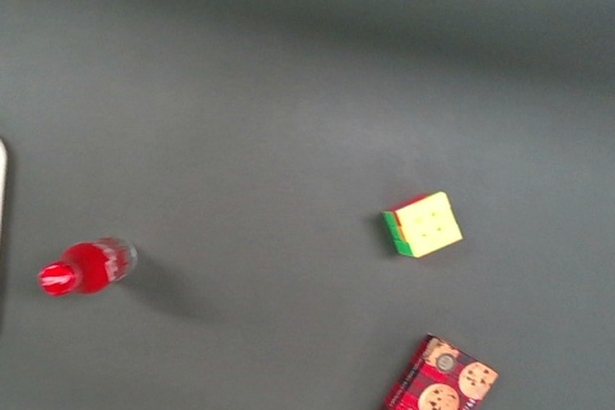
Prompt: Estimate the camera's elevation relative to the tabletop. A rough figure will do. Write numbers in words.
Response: sixty centimetres

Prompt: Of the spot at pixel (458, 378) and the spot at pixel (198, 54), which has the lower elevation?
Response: the spot at pixel (198, 54)

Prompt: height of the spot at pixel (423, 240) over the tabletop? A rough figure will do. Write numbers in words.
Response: six centimetres

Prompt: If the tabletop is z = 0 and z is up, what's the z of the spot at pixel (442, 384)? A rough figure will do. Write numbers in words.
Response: four centimetres

